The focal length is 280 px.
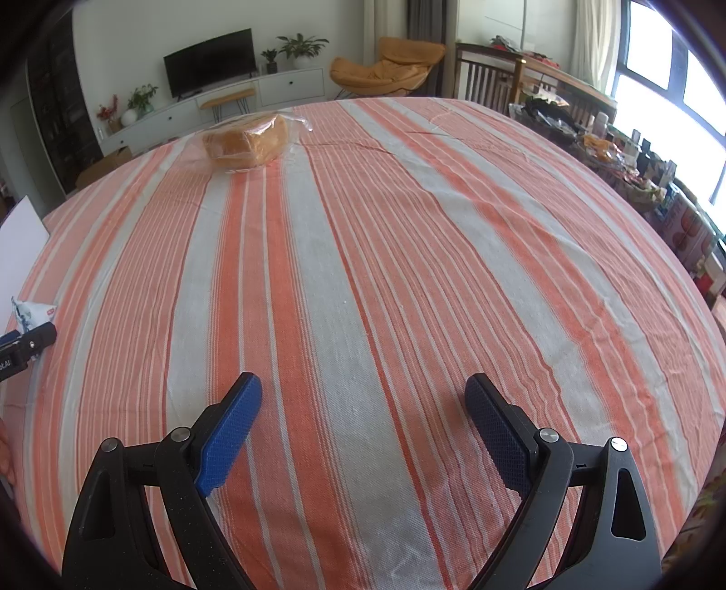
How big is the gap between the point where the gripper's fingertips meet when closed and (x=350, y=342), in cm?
1.7

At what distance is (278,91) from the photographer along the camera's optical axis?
1.94 m

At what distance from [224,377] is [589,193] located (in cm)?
40.1

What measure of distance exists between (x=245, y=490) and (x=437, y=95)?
2.67m

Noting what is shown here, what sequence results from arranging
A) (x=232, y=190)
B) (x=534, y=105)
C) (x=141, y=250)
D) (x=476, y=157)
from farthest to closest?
(x=534, y=105) > (x=476, y=157) > (x=232, y=190) > (x=141, y=250)

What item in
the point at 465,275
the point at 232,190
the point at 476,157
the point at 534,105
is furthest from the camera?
the point at 534,105

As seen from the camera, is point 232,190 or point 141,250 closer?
point 141,250

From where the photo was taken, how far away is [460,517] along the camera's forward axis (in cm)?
8.0

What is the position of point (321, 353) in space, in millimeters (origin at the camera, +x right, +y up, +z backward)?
(-18, -25, -127)

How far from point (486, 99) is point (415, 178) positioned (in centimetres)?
197.8

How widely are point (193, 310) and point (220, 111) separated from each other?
2683mm

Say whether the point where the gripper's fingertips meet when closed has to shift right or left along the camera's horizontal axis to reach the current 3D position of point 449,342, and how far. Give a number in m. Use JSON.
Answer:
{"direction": "right", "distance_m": 0.042}

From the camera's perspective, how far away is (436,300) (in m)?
0.14

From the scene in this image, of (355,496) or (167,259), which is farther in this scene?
(167,259)

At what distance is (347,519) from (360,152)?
0.972 ft

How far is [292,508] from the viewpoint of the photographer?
85 millimetres

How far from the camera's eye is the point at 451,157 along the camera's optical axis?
25.9 cm

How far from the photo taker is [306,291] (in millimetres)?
151

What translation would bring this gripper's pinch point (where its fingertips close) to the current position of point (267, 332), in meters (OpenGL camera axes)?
(-0.047, 0.020, -0.006)

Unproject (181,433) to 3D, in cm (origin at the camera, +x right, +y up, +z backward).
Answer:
(-5.5, -4.2, -6.7)

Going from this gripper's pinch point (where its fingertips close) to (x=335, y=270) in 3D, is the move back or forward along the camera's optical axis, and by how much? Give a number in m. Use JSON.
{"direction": "forward", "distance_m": 0.030}

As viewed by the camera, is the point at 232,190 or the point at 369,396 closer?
the point at 369,396

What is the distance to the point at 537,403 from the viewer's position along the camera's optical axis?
0.11m

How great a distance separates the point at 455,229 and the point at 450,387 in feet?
0.37

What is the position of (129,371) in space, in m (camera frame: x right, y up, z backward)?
(-0.134, -0.042, -0.118)

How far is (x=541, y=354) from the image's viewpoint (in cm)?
12.2

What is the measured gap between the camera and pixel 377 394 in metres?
0.12
